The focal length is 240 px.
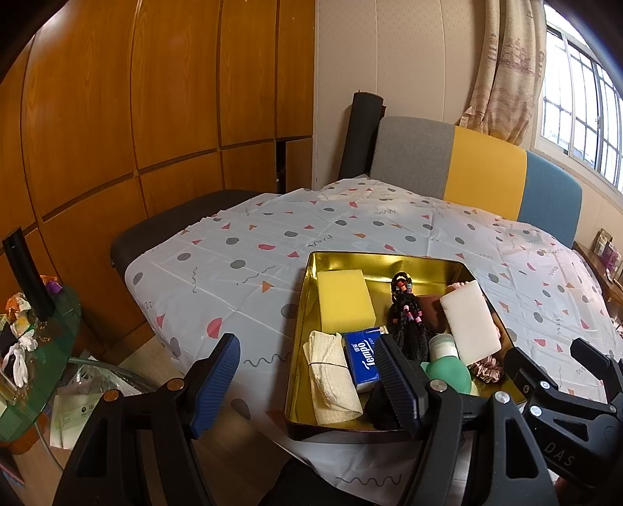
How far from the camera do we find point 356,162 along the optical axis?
117.7 cm

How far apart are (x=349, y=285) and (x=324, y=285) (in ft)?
0.118

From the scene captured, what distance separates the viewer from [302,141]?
135.0 centimetres

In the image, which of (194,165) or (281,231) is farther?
(194,165)

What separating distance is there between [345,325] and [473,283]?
0.177 meters

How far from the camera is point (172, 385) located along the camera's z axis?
71 mm

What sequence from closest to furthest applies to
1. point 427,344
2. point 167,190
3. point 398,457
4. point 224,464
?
1. point 398,457
2. point 427,344
3. point 224,464
4. point 167,190

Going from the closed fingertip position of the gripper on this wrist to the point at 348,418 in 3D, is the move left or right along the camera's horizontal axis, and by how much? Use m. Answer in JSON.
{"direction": "right", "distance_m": 0.043}

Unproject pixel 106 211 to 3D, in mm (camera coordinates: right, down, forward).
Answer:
(-652, -196, 561)

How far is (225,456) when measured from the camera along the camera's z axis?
1.884 ft

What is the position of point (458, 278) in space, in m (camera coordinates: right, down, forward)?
(0.277, 0.013, 0.370)

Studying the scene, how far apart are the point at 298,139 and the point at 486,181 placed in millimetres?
1091

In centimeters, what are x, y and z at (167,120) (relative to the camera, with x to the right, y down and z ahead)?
(-49.7, -54.4, 62.1)

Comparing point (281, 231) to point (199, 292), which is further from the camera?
point (281, 231)

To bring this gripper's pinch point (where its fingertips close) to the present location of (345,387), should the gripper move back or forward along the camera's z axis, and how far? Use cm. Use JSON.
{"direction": "forward", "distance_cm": 8.7}

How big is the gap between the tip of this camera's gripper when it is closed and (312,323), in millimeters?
203

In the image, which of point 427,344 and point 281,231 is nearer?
point 427,344

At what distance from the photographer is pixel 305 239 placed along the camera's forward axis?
0.526 metres

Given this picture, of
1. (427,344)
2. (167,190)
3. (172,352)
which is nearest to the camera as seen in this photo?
(427,344)

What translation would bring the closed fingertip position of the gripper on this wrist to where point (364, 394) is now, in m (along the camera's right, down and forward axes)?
(0.065, 0.101, 0.105)

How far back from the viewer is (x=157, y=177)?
692 millimetres

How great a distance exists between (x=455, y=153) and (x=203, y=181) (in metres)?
1.116

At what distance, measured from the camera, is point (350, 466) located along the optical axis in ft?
0.586

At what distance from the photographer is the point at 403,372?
8.0 cm

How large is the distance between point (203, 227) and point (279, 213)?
21.5cm

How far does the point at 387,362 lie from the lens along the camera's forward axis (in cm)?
9.3

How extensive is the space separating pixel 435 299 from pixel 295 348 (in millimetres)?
203
